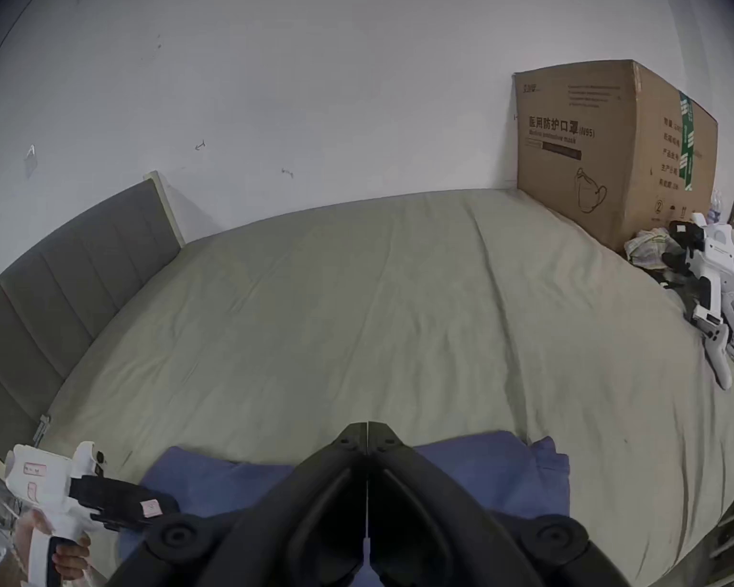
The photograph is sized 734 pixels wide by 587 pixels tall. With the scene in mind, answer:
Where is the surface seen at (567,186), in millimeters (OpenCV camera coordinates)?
(617, -345, 656)

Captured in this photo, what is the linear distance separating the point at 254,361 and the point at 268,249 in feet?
1.483

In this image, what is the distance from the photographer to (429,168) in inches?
38.06

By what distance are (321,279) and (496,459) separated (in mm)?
441

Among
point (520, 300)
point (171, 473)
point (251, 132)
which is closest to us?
point (171, 473)

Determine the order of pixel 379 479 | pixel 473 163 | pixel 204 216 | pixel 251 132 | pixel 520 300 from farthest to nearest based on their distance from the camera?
pixel 204 216 > pixel 473 163 > pixel 251 132 > pixel 520 300 > pixel 379 479

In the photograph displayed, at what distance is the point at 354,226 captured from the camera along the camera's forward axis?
769 millimetres

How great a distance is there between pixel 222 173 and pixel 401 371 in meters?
1.065

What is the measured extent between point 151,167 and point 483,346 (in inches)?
54.89

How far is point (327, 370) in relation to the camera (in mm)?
345

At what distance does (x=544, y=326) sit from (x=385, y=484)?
0.377 m

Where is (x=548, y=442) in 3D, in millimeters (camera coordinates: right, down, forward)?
(179, 142, 200)

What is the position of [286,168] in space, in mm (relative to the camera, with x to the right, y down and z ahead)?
(-308, -489, 958)

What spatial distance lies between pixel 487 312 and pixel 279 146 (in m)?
0.937

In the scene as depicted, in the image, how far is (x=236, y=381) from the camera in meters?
0.346

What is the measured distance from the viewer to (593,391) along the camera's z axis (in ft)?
0.787

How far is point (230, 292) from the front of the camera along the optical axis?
57.2 centimetres

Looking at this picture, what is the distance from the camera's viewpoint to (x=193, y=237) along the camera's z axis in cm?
108.6

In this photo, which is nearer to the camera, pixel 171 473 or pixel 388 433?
pixel 388 433

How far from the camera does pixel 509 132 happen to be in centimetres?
86.5

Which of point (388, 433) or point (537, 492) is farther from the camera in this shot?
point (537, 492)

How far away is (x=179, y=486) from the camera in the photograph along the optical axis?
0.201 meters

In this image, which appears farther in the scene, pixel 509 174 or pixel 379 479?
pixel 509 174
